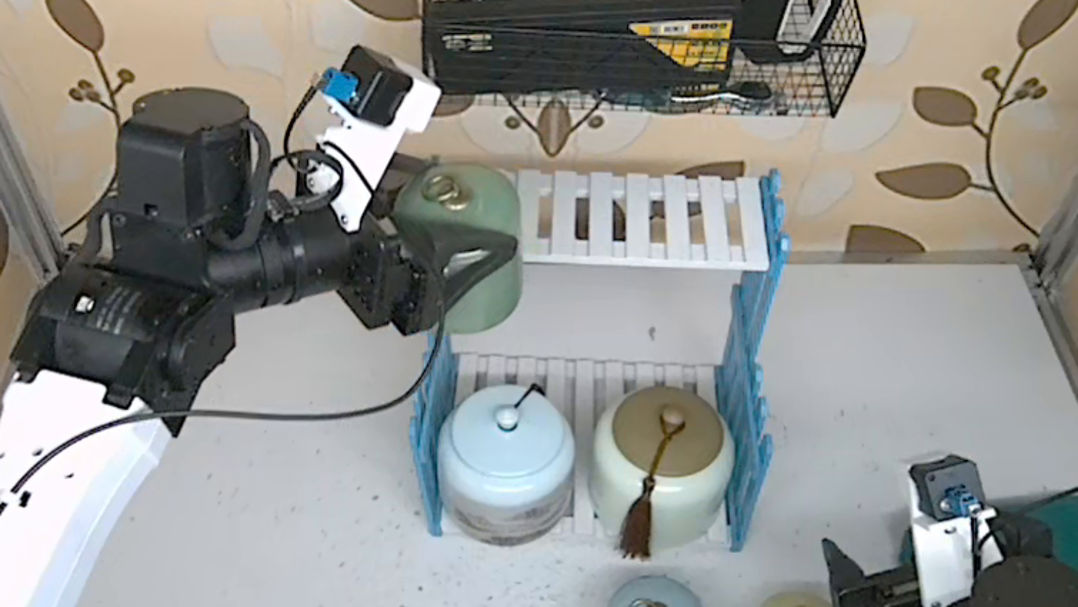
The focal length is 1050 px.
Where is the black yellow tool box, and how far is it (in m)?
(550, 39), 0.843 m
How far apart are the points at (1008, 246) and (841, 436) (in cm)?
37.9
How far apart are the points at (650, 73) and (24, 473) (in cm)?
60.5
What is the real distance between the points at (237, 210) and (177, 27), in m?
0.585
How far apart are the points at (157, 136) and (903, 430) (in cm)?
84.4
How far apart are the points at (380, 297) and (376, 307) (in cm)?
0.7
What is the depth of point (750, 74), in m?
0.939
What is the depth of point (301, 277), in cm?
57.7
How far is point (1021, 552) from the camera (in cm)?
65.8
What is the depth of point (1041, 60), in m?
1.052
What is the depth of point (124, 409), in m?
0.470
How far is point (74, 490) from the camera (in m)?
0.455
